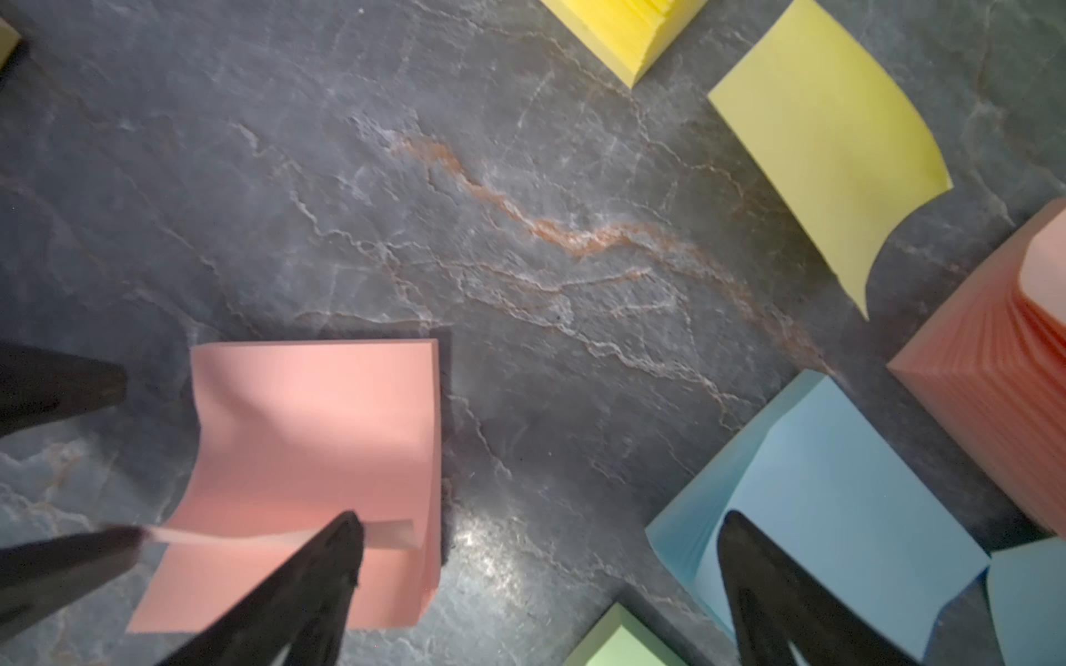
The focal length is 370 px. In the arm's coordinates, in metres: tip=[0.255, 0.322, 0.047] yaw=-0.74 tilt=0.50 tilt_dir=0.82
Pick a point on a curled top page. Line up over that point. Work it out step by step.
Curled top page: pixel (320, 417)
Spot straight below the gripper: (537, 484)
Error right in the image ≈ -0.072 m
Error up in the image ≈ 0.022 m
Image right, in the arm's axes = (cos(yaw), sin(yaw)) = (cos(-0.74), sin(-0.74)) = (0.738, -0.674)
Image up, in the arm's axes = (-sin(yaw), cos(yaw)) = (0.674, 0.738)
Move = error right * image right + error up * image up = -0.072 * (0.738, -0.674) + 0.022 * (0.674, 0.738) = (-0.038, 0.065) m
Goal = tip + move = (0.255, 0.322) + (-0.038, 0.065) = (0.217, 0.387) m
Length of the move = sqrt((-0.038)^2 + 0.065^2) = 0.075 m
Lined up before the move (within 0.02 m)? 0.075 >= 0.02, so no
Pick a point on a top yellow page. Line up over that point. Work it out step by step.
Top yellow page: pixel (823, 119)
Spot straight below the gripper: (537, 484)
Error right in the image ≈ 0.094 m
Error up in the image ≈ 0.116 m
Image right, in the arm's axes = (cos(yaw), sin(yaw)) = (cos(-0.74), sin(-0.74)) = (0.738, -0.674)
Image up, in the arm's axes = (-sin(yaw), cos(yaw)) = (0.674, 0.738)
Move = error right * image right + error up * image up = 0.094 * (0.738, -0.674) + 0.116 * (0.674, 0.738) = (0.148, 0.022) m
Goal = tip + move = (0.255, 0.322) + (0.148, 0.022) = (0.403, 0.344) m
Length of the move = sqrt(0.148^2 + 0.022^2) = 0.150 m
Lined up before the move (within 0.02 m)? 0.150 >= 0.02, so no
